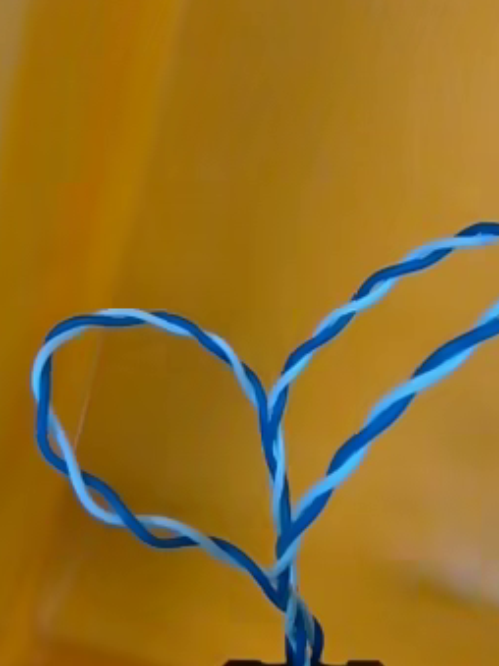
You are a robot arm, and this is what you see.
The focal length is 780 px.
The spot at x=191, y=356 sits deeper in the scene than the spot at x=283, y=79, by 2.3 cm.
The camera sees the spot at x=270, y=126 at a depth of 15.2 cm.
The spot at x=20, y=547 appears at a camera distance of 17.9 cm.
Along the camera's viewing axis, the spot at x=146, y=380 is 17.5 cm out.
